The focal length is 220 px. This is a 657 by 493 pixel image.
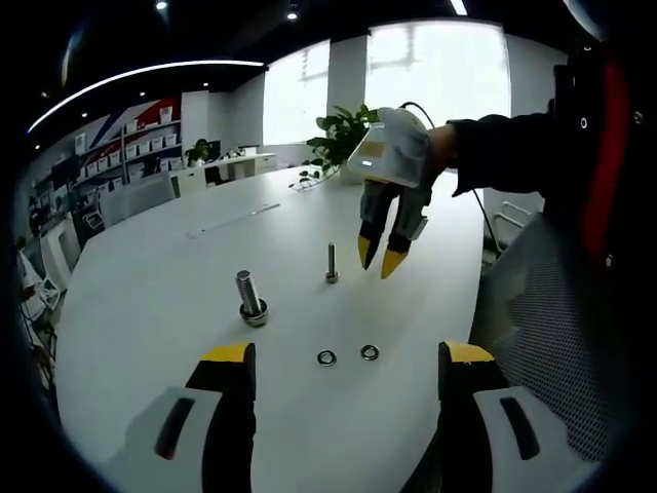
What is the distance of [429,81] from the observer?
5.860 ft

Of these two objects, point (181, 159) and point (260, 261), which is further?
point (181, 159)

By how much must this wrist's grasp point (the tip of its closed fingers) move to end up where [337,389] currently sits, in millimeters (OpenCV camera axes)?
(-7, 68, 55)

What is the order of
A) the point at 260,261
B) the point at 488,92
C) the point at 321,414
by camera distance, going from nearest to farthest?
1. the point at 321,414
2. the point at 260,261
3. the point at 488,92

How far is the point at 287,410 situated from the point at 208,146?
366.2 centimetres

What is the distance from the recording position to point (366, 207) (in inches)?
10.64

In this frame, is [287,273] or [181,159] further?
[181,159]

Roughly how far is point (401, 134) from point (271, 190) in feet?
2.453

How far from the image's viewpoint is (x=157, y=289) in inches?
10.61

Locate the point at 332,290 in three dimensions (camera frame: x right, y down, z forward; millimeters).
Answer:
(-12, 54, 299)

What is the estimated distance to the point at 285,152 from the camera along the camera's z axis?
11.664 feet

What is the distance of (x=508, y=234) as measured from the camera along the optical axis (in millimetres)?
1086

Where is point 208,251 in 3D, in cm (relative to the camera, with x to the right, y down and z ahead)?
(-26.8, 0.0, 38.5)

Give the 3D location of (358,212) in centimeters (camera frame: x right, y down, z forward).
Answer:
(5.0, -10.7, 59.1)

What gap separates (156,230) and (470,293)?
80.2cm

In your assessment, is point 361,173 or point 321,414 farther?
point 361,173

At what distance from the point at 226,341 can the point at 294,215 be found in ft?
1.330

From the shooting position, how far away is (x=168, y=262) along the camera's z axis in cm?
34.3

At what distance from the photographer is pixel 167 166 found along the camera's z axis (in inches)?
121.07

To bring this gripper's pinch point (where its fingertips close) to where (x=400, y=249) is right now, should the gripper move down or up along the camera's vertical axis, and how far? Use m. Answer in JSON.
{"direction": "up", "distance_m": 0.061}

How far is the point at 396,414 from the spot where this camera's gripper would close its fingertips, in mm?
100

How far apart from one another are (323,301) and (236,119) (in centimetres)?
552.7

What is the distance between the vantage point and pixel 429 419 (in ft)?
0.448

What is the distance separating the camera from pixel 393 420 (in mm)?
141

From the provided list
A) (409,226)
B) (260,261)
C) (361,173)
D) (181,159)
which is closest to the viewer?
(361,173)

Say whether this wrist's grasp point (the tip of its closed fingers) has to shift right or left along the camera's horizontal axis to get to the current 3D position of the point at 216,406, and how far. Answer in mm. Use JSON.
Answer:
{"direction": "left", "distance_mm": 47}

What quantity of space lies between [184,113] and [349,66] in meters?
3.796
